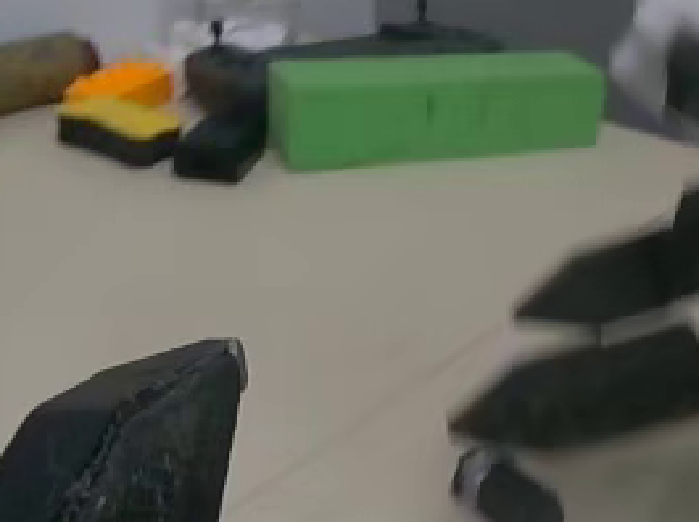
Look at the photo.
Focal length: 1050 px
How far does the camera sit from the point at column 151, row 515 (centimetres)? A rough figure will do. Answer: About 8 cm.
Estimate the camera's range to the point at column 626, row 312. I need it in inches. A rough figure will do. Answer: About 12 in.
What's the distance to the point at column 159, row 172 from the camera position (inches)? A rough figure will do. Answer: About 25 in.
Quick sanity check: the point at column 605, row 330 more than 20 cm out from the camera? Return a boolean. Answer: True
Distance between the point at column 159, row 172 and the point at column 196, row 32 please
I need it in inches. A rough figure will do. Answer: About 7 in.
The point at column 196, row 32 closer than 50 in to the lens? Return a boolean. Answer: True
